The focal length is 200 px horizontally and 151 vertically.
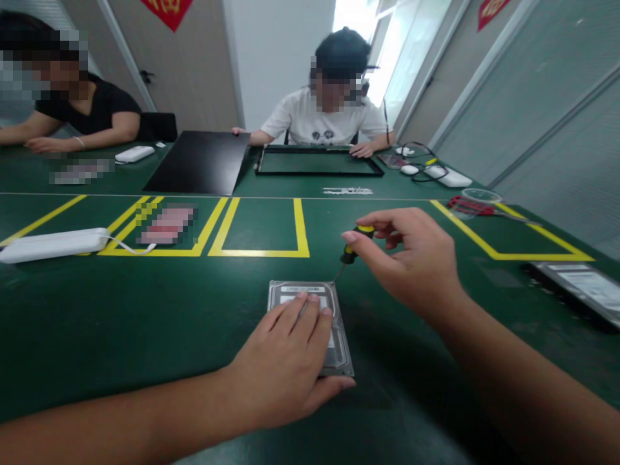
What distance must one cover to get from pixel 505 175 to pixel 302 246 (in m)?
2.539

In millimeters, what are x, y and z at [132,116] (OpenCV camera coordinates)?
(-853, -741, 883)

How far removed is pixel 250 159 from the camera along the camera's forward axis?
856mm

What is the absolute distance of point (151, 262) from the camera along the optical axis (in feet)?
1.121

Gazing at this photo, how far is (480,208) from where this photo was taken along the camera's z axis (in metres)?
0.569

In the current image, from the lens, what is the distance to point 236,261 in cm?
37.0

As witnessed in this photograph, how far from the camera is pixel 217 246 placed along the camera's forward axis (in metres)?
0.392

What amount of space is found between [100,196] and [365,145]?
951 mm

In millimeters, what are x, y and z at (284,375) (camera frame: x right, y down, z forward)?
(-25, 180, 187)

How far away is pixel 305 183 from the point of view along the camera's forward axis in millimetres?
666

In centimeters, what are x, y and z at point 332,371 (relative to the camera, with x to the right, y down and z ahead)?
(2.4, 20.4, 22.5)

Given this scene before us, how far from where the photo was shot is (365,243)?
20.4 cm

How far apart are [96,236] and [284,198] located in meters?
0.433

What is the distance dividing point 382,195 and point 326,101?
59.2 centimetres

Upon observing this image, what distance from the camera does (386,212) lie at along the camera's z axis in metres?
0.197

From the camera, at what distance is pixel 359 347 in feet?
0.900
